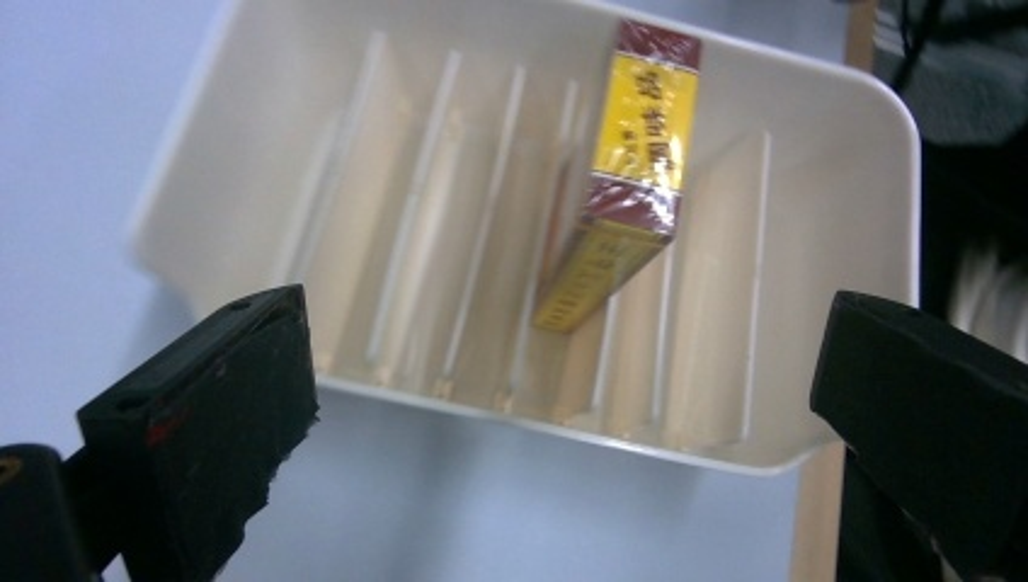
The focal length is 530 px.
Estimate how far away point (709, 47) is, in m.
0.187
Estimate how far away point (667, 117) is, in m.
0.132
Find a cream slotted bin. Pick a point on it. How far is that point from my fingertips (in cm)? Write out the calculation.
Where the fingertips would meet: at (559, 326), depth ≈ 11.4 cm
Cream slotted bin: at (849, 217), depth ≈ 20.0 cm
Forward = object depth - fingertip depth = 20.0 - 11.4 = 8.6 cm
Right of the fingertips ≈ 11.8 cm
Down from the fingertips ≈ -3.6 cm
Straight-line distance = √(forward² + right² + down²) = √(8.6² + 11.8² + (-3.6)²) = 15.0 cm
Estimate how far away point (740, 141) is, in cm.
22.7
